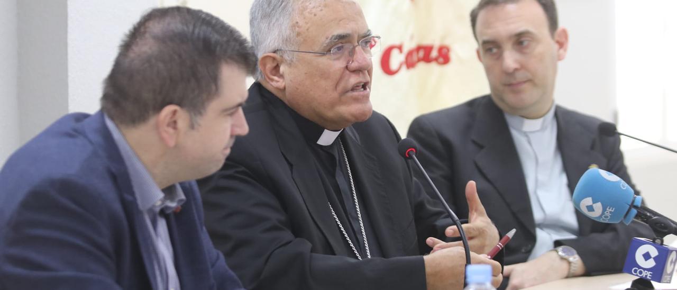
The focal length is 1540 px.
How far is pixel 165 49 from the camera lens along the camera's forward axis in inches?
125

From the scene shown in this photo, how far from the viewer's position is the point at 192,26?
3262 mm

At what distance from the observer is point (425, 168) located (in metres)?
6.56

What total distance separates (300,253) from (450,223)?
1.28 m

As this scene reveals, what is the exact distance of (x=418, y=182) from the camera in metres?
5.69

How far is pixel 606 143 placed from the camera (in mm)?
6820

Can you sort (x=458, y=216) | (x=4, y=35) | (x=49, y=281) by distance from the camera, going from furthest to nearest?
(x=458, y=216), (x=4, y=35), (x=49, y=281)

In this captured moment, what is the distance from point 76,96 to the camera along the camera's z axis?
17.7ft

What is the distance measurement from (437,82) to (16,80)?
14.2 ft

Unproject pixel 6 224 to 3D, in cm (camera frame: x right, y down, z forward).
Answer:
(-60, 14, 278)

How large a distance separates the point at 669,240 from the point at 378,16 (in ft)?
11.9

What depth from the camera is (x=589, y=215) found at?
4.48 m

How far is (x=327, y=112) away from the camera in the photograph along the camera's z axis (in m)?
4.94

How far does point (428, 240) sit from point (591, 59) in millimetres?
6908

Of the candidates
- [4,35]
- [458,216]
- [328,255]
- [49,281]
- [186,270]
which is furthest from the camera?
[458,216]

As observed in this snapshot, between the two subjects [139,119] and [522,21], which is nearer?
[139,119]

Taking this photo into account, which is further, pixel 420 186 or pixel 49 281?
pixel 420 186

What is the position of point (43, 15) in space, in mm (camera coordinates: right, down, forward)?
(-1010, -445, 5258)

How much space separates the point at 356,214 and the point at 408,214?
0.87 ft

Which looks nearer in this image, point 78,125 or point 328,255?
point 78,125

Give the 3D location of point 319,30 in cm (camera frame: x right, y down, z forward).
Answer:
(-6, -36, 488)

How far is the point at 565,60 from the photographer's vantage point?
11453 mm

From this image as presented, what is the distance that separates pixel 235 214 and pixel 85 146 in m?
1.30
